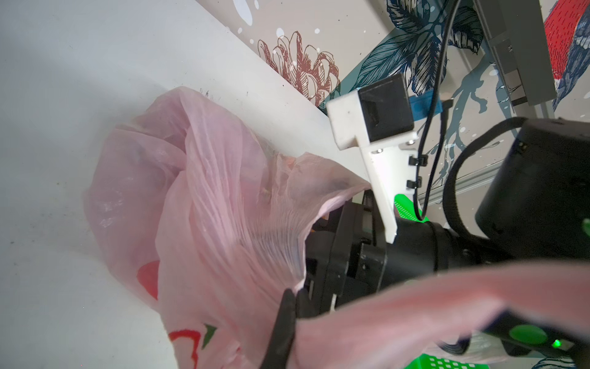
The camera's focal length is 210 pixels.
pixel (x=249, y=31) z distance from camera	18.6 inches.
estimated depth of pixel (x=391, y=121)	4.7 inches.
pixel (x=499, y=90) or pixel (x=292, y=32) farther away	Pixel (x=499, y=90).
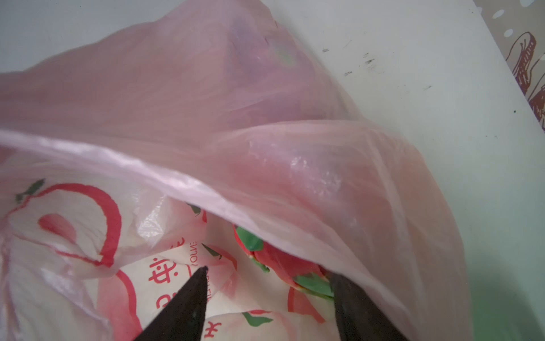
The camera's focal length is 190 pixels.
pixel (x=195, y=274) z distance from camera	3.3 inches.
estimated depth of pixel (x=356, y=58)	10.0 inches.
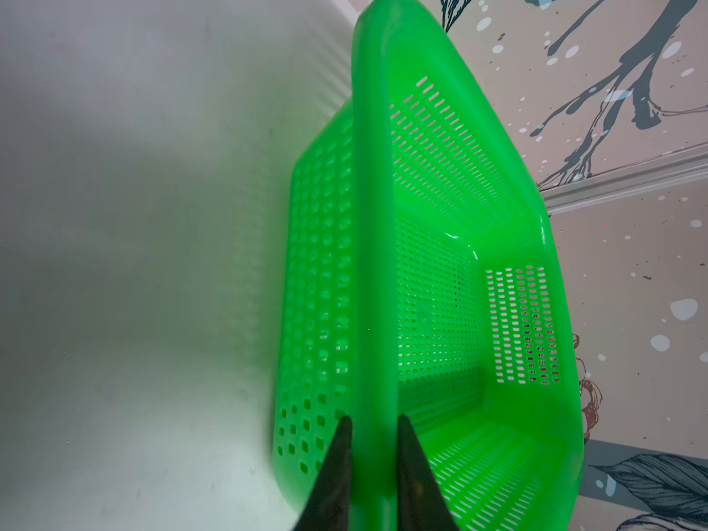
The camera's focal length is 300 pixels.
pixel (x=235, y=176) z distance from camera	6.5 inches.
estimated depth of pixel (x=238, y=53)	7.0 inches.
